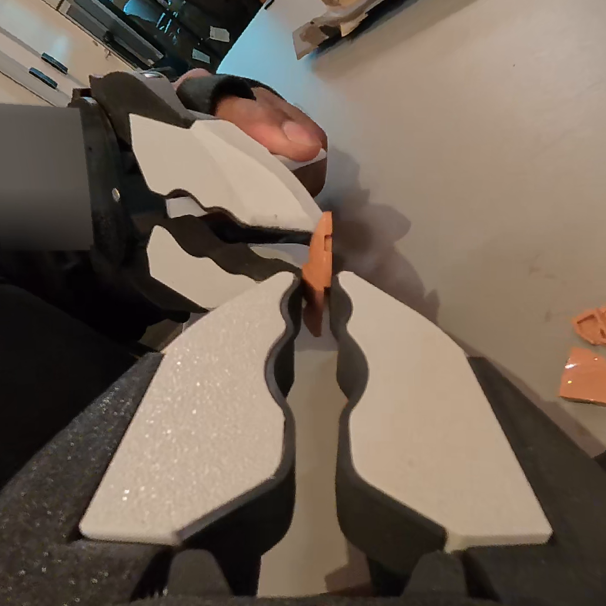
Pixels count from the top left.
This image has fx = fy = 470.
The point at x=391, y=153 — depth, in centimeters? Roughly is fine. Around 25 centimeters.
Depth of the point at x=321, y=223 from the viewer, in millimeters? That's 138 millimeters.
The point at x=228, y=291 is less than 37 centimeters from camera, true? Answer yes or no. yes
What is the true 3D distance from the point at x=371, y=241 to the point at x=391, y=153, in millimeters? About 56 millimeters, straight-line.
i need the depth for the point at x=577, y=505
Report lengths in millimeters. 66 millimeters.
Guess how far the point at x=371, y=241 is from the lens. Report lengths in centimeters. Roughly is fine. Depth: 23 centimeters.
